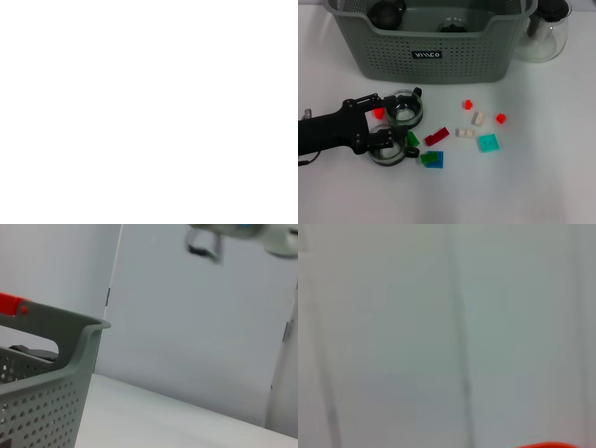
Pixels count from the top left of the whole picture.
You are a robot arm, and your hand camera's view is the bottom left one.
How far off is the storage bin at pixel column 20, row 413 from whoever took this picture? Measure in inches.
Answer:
11.7 inches.
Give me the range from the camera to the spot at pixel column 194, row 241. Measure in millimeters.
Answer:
903 millimeters.
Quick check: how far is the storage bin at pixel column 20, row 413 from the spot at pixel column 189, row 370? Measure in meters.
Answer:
0.654 meters.
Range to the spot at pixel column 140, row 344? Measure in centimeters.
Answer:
94.9 centimeters.
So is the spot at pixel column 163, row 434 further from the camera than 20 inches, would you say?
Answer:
Yes.
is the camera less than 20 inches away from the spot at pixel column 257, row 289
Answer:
No.
